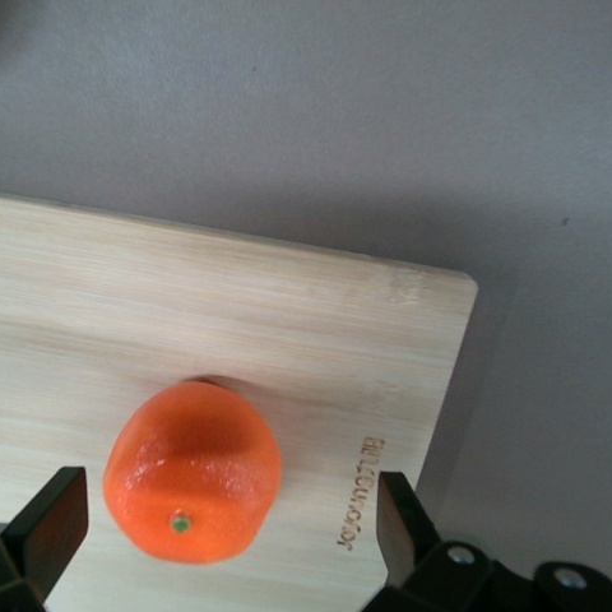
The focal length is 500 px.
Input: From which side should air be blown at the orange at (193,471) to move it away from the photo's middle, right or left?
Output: right
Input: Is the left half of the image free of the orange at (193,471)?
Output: no
